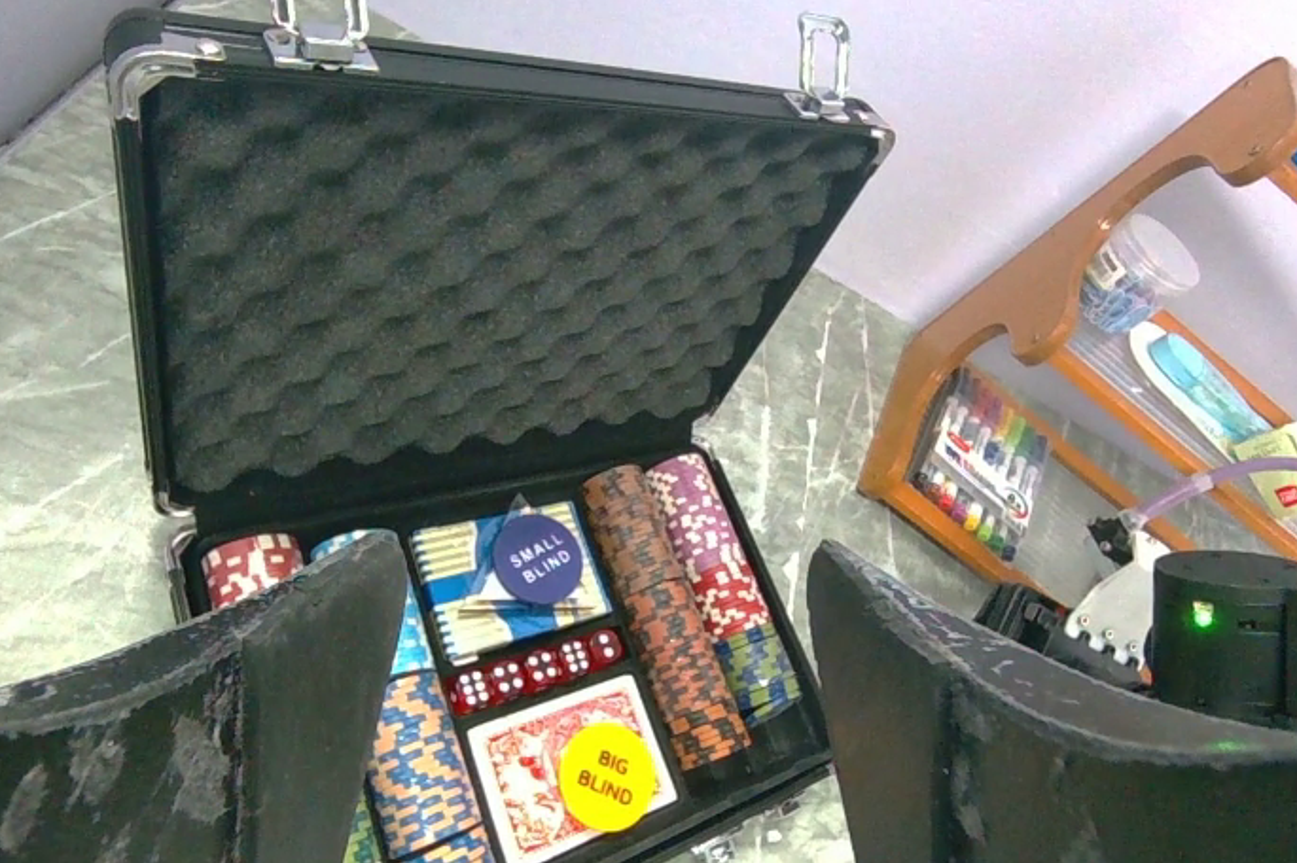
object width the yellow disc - 48 millimeters.
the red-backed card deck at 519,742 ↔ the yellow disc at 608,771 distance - 44 millimeters.
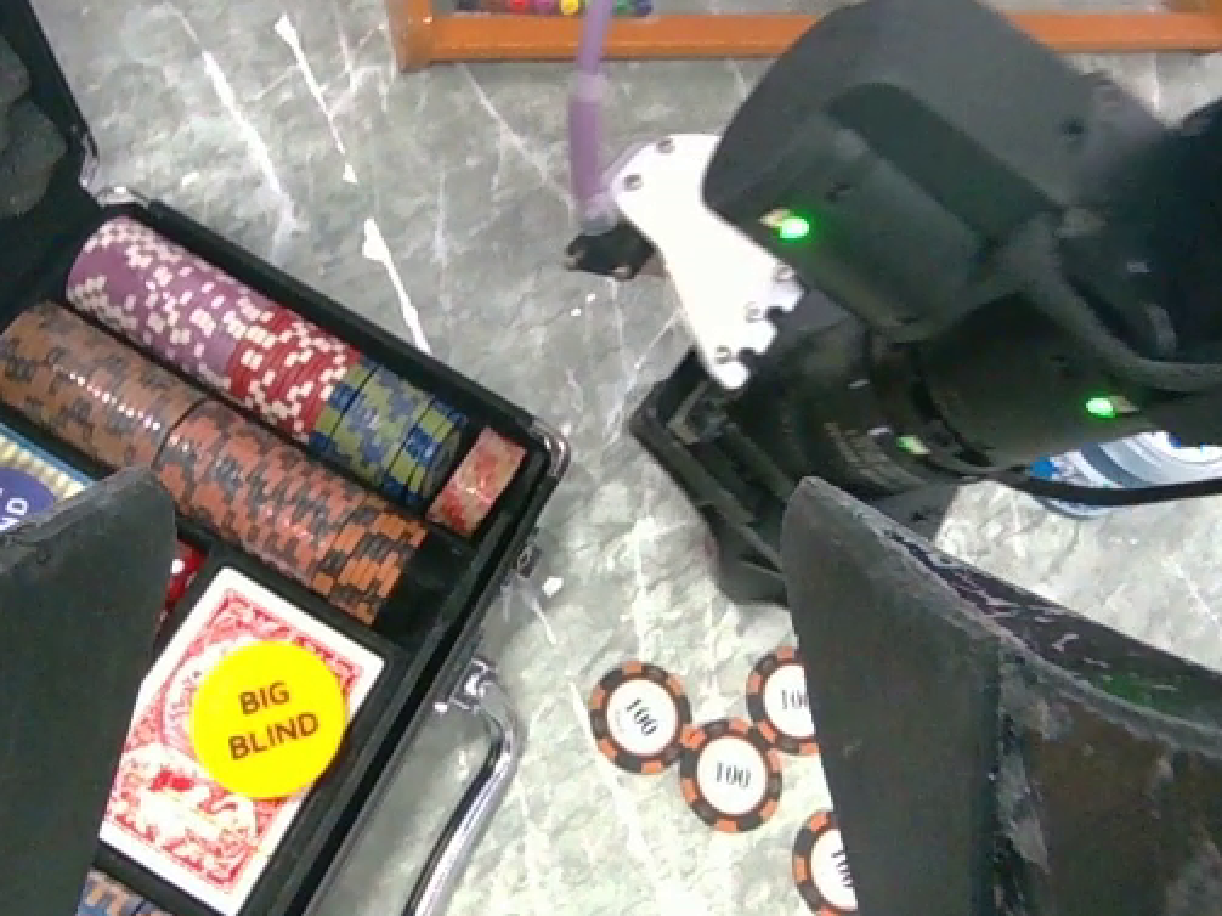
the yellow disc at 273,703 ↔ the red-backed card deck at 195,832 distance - 44 millimeters.
